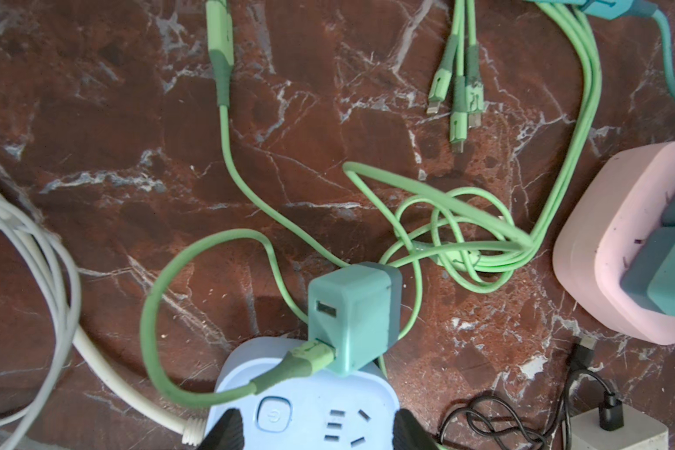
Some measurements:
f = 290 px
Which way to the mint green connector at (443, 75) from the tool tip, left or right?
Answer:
The answer is right.
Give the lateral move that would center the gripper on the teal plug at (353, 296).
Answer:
1.6 centimeters right, more or less.
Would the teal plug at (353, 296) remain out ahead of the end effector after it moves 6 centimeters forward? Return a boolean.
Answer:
False
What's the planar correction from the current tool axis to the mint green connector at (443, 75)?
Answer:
Move 7.1 centimeters right and 10.0 centimeters up.
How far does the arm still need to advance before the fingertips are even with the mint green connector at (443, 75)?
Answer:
12.2 centimeters more.
